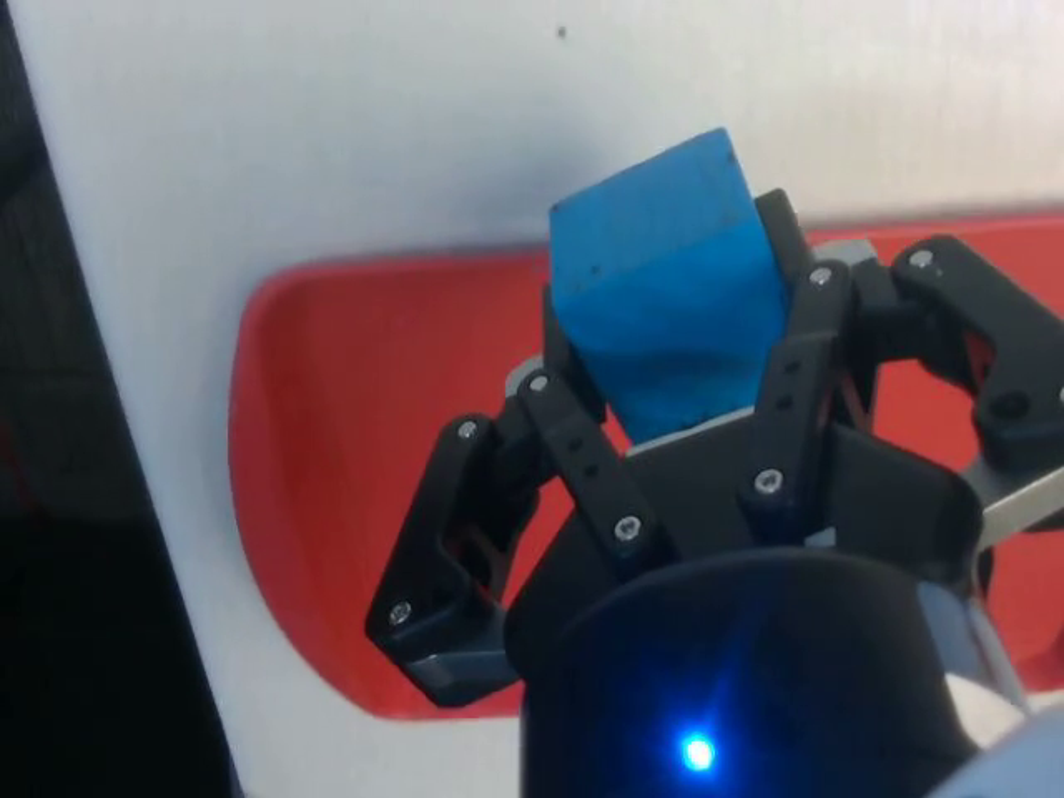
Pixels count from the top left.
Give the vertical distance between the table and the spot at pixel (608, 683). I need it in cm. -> Approximately 24 cm
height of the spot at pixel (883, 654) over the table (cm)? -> Approximately 25 cm
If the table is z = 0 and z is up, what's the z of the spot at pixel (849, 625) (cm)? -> Approximately 24 cm
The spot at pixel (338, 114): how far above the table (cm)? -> Approximately 0 cm
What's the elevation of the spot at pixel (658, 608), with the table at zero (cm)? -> Approximately 24 cm
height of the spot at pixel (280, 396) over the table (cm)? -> Approximately 2 cm
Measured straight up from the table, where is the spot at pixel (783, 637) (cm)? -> Approximately 24 cm
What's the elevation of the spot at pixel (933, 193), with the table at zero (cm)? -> Approximately 0 cm
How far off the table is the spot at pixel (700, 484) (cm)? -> Approximately 20 cm
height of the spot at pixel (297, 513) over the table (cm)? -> Approximately 3 cm
